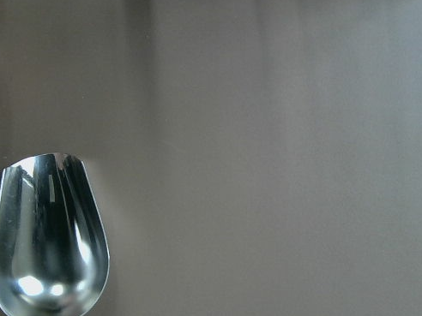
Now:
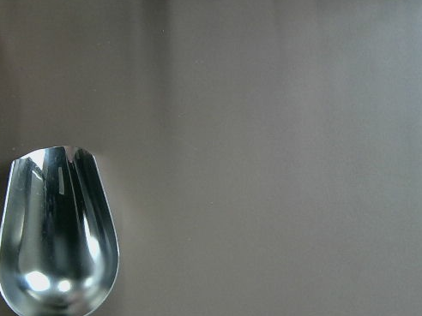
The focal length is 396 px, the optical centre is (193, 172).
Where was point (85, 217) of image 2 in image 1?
[76, 222]
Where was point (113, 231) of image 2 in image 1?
[103, 235]
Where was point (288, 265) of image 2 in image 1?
[279, 264]
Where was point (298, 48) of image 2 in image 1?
[281, 49]
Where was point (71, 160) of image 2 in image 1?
[61, 167]
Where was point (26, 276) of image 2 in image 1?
[19, 281]
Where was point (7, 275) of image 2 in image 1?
[0, 280]
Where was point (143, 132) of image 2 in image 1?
[131, 137]
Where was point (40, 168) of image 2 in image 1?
[31, 175]
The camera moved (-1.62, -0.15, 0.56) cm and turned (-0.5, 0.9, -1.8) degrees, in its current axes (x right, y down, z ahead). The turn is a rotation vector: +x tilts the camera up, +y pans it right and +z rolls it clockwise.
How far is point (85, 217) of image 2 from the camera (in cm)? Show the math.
Same point in image 1: (76, 222)
Lens distortion: small
Without the rotation = (76, 222) rotated by (0.5, -0.9, 1.8) degrees = (68, 215)
Shift in x = 68 - 85 = -17 px
Pixels from centre = 68 - 193 = -125 px
Depth = (focal length * move right - pixels from centre * move ahead) / shift = (396 * (-1.62) - (-125) * 0.56) / (-17) = (-641.52 - (-70)) / (-17) = -571.52 / (-17) = 33.6 cm
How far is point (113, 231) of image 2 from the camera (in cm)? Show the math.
Same point in image 1: (103, 235)
Lens distortion: small
Without the rotation = (103, 235) rotated by (0.5, -0.9, 1.8) degrees = (95, 229)
Shift in x = 95 - 113 = -18 px
Pixels from centre = 95 - 193 = -98 px
Depth = (focal length * move right - pixels from centre * move ahead) / shift = (396 * (-1.62) - (-98) * 0.56) / (-18) = (-641.52 - (-54.88)) / (-18) = -586.64 / (-18) = 32.6 cm
